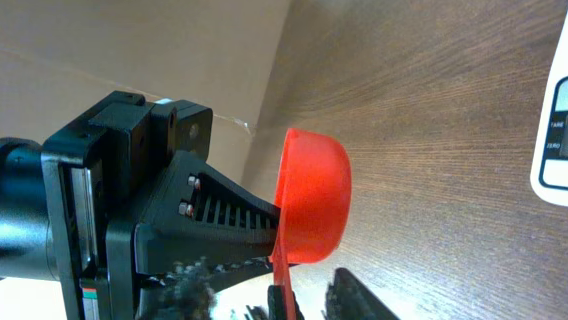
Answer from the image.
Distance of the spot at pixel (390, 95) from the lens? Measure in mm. Roughly 341mm.
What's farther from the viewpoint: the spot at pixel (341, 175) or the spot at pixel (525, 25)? The spot at pixel (525, 25).
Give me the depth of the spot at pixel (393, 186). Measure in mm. Roughly 299mm.
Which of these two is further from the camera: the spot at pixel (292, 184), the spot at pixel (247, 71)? The spot at pixel (247, 71).
